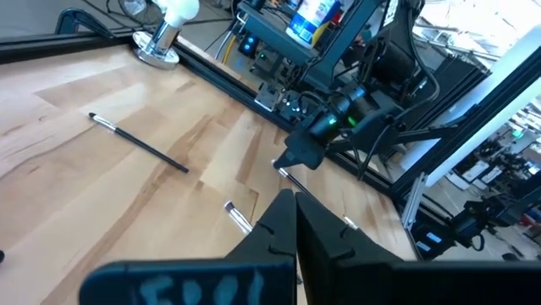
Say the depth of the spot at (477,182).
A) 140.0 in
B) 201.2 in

B

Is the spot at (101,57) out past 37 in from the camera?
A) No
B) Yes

A

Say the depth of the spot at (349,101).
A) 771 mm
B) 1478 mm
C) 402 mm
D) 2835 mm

C

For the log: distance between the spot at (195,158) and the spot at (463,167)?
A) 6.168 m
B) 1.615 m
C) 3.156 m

A

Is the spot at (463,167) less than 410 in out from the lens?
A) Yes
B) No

A

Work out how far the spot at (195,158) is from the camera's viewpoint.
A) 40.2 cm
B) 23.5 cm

A

